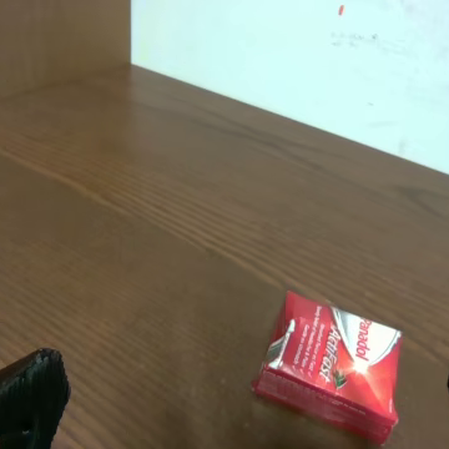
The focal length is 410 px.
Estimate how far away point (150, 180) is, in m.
0.44
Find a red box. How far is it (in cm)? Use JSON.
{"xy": [329, 366], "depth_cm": 24.9}
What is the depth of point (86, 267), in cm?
32.7
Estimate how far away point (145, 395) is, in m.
0.25
